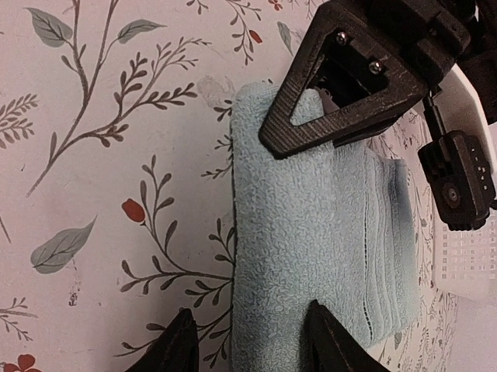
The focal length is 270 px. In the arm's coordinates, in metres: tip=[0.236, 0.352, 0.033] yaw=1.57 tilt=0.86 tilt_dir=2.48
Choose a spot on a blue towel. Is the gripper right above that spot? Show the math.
Blue towel: pixel (324, 229)
Spot straight below the gripper: (240, 314)
Error right in the image: about 0.033 m
Error up in the image: about 0.035 m
Image right, in the arm's axes = (cos(yaw), sin(yaw)) = (cos(1.57), sin(1.57)) = (0.001, 1.000)
Image up, in the arm's axes = (-sin(yaw), cos(yaw)) = (-1.000, 0.001)
Move = error right * image right + error up * image up = 0.033 * (0.001, 1.000) + 0.035 * (-1.000, 0.001) = (-0.035, 0.033) m
New position = tip + move = (0.236, 0.352) + (-0.035, 0.033) = (0.201, 0.385) m
Length of the move = sqrt((-0.035)^2 + 0.033^2) = 0.048 m
Lined up (within 0.02 m)? 0.048 >= 0.02, so no
